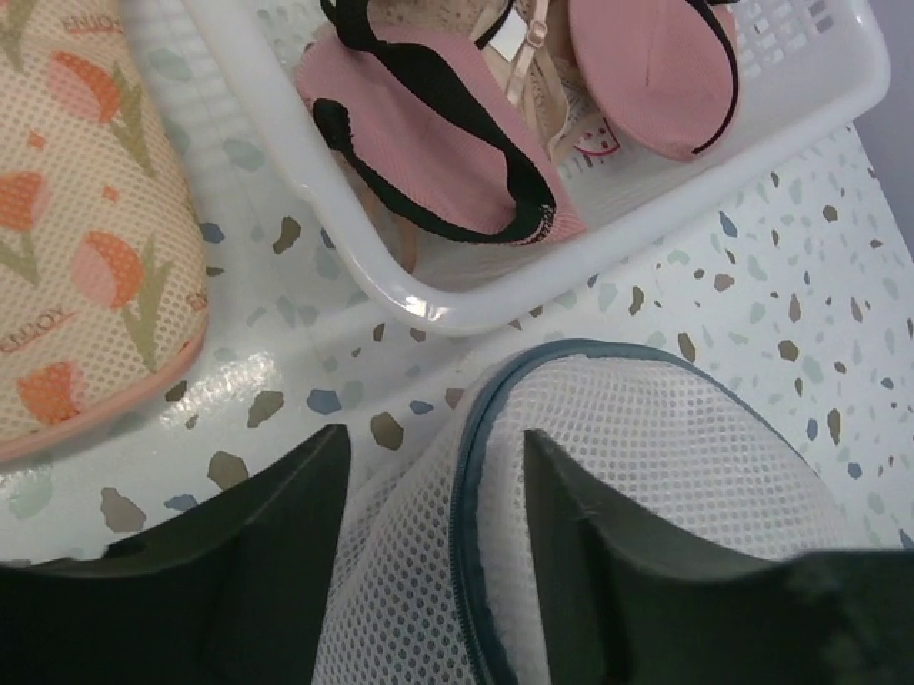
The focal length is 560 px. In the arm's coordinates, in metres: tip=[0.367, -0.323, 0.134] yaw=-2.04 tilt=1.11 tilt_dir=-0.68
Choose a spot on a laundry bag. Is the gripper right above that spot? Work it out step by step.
Laundry bag: pixel (433, 602)
Spot straight below the gripper: (345, 454)
Gap right in the picture: about 0.004 m
Gap up in the picture: about -0.043 m
Picture right, in the arm's axes = (cos(yaw), sin(yaw)) = (cos(-2.04), sin(-2.04)) = (-0.452, -0.892)
Picture up, in the arm's axes = (-sin(yaw), cos(yaw)) = (0.892, -0.452)
Move = gap right * picture right + gap up * picture up = 0.004 * (-0.452, -0.892) + (-0.043) * (0.892, -0.452) = (-0.040, 0.016) m
New position = tip + move = (0.367, -0.323) + (-0.040, 0.016) = (0.327, -0.307) m
Length of the move = sqrt((-0.040)^2 + 0.016^2) = 0.043 m
Lined up (within 0.02 m)? 0.043 >= 0.02, so no
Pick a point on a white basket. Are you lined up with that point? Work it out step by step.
White basket: pixel (814, 57)
Spot straight below the gripper: (345, 454)
Gap right in the picture: about 0.248 m
Gap up in the picture: about 0.231 m
Picture right, in the arm's axes = (cos(yaw), sin(yaw)) = (cos(-2.04), sin(-2.04)) = (-0.452, -0.892)
Picture up, in the arm's axes = (-sin(yaw), cos(yaw)) = (0.892, -0.452)
Move = gap right * picture right + gap up * picture up = 0.248 * (-0.452, -0.892) + 0.231 * (0.892, -0.452) = (0.094, -0.326) m
New position = tip + move = (0.367, -0.323) + (0.094, -0.326) = (0.461, -0.649) m
Length of the move = sqrt(0.094^2 + (-0.326)^2) = 0.339 m
Lined up (within 0.02 m)? 0.339 >= 0.02, so no
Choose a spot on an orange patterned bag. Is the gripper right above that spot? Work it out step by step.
Orange patterned bag: pixel (103, 291)
Spot straight below the gripper: (345, 454)
Gap right in the picture: about -0.096 m
Gap up in the picture: about 0.054 m
Picture right, in the arm's axes = (cos(yaw), sin(yaw)) = (cos(-2.04), sin(-2.04)) = (-0.452, -0.892)
Picture up, in the arm's axes = (-sin(yaw), cos(yaw)) = (0.892, -0.452)
Move = gap right * picture right + gap up * picture up = -0.096 * (-0.452, -0.892) + 0.054 * (0.892, -0.452) = (0.092, 0.061) m
New position = tip + move = (0.367, -0.323) + (0.092, 0.061) = (0.459, -0.262) m
Length of the move = sqrt(0.092^2 + 0.061^2) = 0.110 m
Lined up (within 0.02 m)? 0.110 >= 0.02, so no
